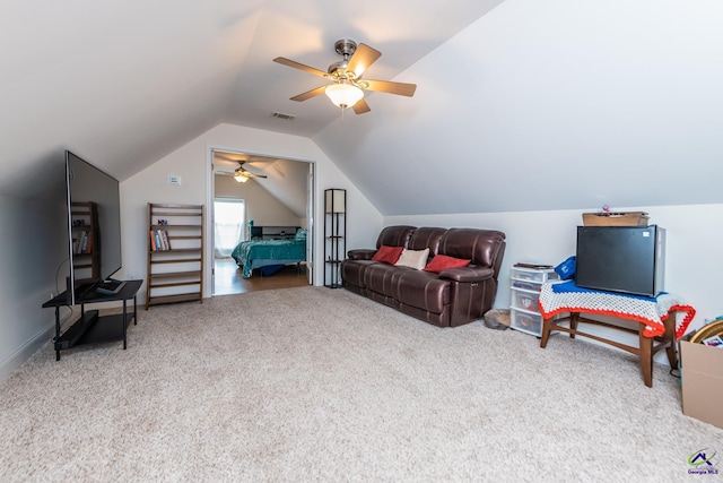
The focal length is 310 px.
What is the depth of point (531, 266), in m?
3.018
